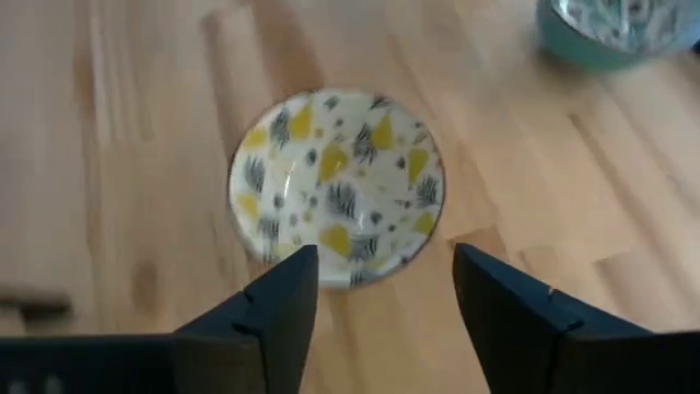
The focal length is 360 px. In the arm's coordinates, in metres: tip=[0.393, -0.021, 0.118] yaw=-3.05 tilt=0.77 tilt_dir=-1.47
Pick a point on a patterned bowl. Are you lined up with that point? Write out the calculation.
Patterned bowl: at (336, 182)
Spot straight below the gripper: (373, 307)
Offset right in the picture ≈ -0.025 m
Offset up in the picture ≈ 0.077 m
Picture right, in the arm's axes = (cos(yaw), sin(yaw)) = (cos(-3.05), sin(-3.05)) = (-0.996, -0.091)
Picture up, in the arm's axes = (-sin(yaw), cos(yaw)) = (0.091, -0.996)
Move = offset right × picture right + offset up × picture up = -0.025 × (-0.996, -0.091) + 0.077 × (0.091, -0.996) = (0.032, -0.074) m
Goal = tip + move = (0.393, -0.021) + (0.032, -0.074) = (0.425, -0.095) m
Distance to move = √(0.032² + (-0.074)²) = 0.081 m
Lined up (within 0.02 m)? 0.081 ≥ 0.02, so no
